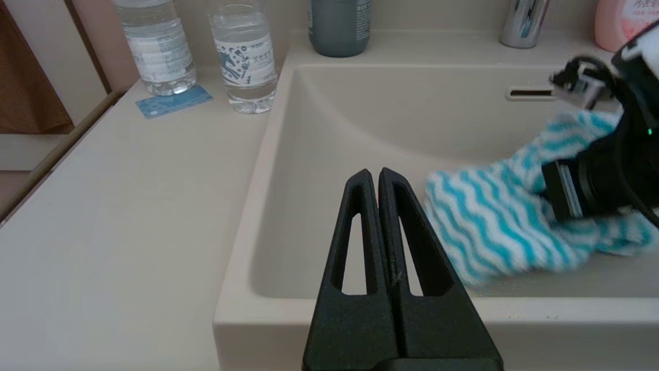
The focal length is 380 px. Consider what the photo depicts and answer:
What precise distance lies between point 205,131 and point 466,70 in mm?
306

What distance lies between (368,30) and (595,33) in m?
0.29

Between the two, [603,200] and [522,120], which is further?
[522,120]

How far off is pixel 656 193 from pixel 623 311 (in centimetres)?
8.8

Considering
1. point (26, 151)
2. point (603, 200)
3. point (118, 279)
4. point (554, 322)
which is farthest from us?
point (26, 151)

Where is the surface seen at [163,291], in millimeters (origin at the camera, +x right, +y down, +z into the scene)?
(-121, 78, 274)

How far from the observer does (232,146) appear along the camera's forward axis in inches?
15.93

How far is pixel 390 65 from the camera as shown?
1.426 ft

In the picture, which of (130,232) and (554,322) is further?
(130,232)

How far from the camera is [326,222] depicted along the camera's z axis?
35.4 centimetres

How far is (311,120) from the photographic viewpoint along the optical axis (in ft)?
1.39

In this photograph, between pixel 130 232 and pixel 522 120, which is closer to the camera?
pixel 130 232

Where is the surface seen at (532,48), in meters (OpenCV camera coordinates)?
(0.254, -0.172, 0.462)

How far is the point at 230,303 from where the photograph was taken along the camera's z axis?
0.638 ft

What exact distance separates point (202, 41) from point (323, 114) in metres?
0.21

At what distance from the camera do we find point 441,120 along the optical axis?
457 mm

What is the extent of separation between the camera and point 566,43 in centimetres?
46.9

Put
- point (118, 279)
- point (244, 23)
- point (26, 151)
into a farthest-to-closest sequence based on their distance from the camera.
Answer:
point (26, 151) > point (244, 23) > point (118, 279)

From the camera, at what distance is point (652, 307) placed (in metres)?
0.18

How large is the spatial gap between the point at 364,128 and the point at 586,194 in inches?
10.28

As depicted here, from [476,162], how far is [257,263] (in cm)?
35.1

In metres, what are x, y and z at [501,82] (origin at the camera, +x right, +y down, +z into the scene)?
(0.203, -0.121, 0.436)

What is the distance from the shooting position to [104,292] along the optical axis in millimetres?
274
